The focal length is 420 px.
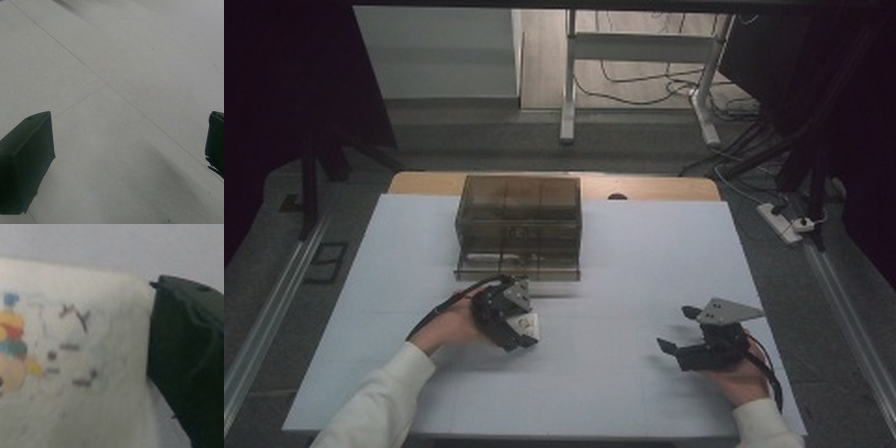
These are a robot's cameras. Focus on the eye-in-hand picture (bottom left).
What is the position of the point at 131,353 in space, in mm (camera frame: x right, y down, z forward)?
(4, 4, 92)

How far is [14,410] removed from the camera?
0.082m

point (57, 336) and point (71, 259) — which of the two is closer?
point (57, 336)

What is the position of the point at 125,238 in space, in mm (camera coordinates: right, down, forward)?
(3, -25, 115)

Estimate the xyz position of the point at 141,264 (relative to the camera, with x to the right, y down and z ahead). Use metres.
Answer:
(0.007, -0.018, 0.115)

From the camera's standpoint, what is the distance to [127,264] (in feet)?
0.374

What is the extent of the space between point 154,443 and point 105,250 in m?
0.050

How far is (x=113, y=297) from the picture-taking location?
93 mm

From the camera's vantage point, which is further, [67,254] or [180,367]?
[67,254]

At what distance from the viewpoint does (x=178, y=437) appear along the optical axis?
0.356 ft

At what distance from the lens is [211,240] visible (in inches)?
4.78

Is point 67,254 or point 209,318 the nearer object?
point 209,318

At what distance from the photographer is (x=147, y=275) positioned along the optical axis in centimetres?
11.5

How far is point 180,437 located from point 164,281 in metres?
0.038

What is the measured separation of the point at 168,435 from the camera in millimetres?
108

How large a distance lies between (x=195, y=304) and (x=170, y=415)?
0.034 meters

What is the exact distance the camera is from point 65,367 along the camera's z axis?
86mm

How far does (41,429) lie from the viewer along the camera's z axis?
0.082 meters

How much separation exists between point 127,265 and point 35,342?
39 millimetres

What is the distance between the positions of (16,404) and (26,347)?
12mm

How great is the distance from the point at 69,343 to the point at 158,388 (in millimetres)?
22
